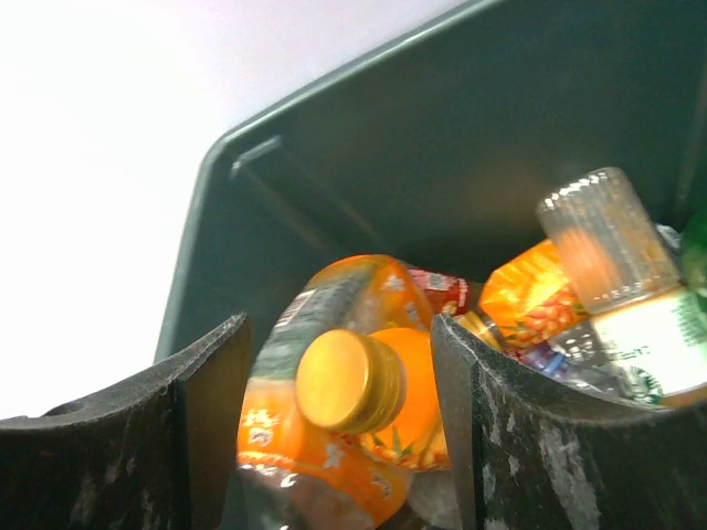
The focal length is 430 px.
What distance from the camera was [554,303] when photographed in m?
0.29

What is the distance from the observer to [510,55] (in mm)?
205

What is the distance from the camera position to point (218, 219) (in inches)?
9.50

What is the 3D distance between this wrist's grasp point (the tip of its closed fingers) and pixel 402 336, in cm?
6.2

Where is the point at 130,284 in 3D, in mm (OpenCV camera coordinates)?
(-198, 14, 377)

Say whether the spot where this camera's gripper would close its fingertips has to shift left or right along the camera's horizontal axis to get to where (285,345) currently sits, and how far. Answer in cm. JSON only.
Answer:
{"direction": "left", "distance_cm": 2.9}

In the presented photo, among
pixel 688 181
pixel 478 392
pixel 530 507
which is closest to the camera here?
pixel 530 507

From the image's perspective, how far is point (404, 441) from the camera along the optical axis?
17.9cm

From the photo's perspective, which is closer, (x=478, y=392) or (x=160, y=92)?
(x=478, y=392)

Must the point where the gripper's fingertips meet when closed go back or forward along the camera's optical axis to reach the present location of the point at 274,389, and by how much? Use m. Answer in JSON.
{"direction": "forward", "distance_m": 0.042}

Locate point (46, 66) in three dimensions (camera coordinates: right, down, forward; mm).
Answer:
(-156, -102, 215)

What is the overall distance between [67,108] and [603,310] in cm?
31.3

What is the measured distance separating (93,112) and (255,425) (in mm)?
191

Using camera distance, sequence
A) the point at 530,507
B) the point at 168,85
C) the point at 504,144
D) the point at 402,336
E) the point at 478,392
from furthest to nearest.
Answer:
the point at 504,144 → the point at 168,85 → the point at 402,336 → the point at 478,392 → the point at 530,507

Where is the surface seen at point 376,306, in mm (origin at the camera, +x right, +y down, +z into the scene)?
(11, 21, 238)

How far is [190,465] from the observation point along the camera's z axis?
0.306 ft

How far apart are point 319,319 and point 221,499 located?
109 mm

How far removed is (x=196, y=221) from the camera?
9.03 inches

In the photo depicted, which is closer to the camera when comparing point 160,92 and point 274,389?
point 274,389

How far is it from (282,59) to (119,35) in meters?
0.08

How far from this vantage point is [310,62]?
21.8 centimetres

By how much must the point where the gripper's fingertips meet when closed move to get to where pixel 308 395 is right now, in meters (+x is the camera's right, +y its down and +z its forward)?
(-0.013, 0.032, 0.024)

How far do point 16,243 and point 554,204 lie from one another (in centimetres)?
38.1

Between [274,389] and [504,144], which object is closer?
[274,389]

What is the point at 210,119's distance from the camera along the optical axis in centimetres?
24.3

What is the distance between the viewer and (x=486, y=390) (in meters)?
0.09

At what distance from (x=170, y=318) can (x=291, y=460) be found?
0.09 m
